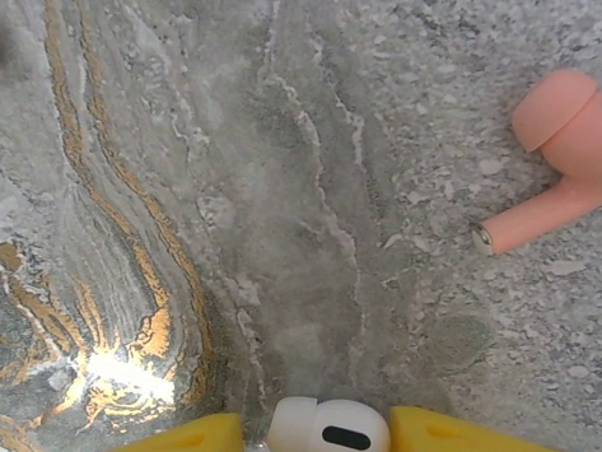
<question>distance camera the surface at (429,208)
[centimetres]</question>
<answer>Its depth is about 8.7 cm.</answer>
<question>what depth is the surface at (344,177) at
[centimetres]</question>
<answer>8.7 cm.</answer>
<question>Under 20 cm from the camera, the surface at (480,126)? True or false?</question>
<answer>True.</answer>
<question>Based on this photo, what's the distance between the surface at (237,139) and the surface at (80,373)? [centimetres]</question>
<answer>Approximately 5.6 cm.</answer>
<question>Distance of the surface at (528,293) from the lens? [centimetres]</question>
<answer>I'd say 8.8 cm.</answer>
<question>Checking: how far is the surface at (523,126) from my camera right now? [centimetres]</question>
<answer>Around 7.8 cm.</answer>
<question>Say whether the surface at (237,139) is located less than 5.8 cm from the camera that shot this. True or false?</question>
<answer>False.</answer>
